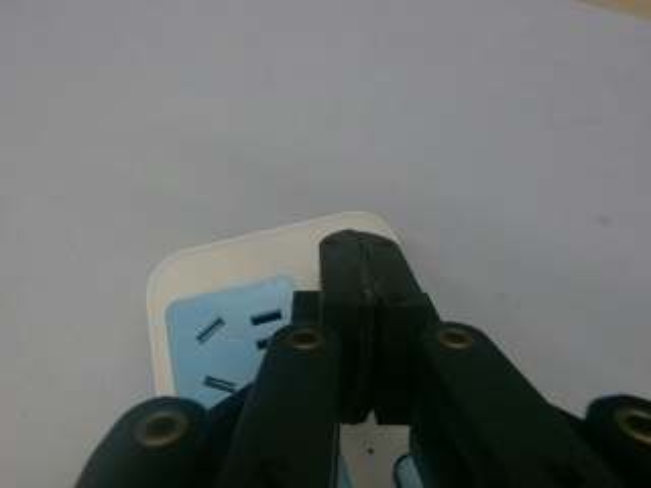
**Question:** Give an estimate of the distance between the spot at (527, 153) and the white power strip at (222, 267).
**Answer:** about 12.8 centimeters

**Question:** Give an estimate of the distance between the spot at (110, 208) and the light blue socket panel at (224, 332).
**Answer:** about 8.1 centimeters

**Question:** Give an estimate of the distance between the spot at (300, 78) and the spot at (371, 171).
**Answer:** about 5.7 centimeters

